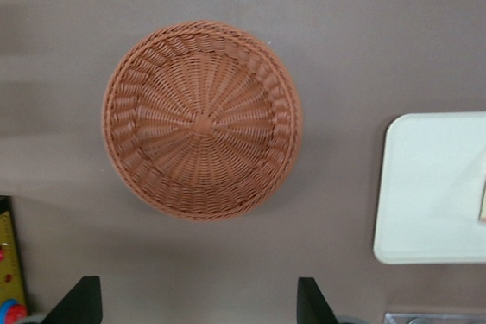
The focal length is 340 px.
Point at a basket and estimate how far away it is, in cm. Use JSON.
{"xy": [202, 118], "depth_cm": 53.2}
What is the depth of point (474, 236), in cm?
58.3
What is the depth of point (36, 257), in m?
0.627
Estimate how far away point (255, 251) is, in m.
0.609
